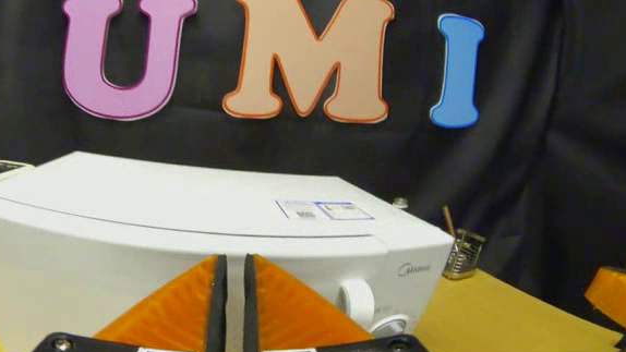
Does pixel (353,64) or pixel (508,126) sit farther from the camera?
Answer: pixel (508,126)
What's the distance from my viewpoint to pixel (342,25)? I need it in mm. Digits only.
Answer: 640
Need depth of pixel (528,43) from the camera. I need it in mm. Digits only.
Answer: 761
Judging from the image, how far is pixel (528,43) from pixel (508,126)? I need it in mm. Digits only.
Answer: 265
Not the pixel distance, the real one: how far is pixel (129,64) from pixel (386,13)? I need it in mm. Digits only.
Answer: 555
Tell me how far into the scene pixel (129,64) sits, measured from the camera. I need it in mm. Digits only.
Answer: 578
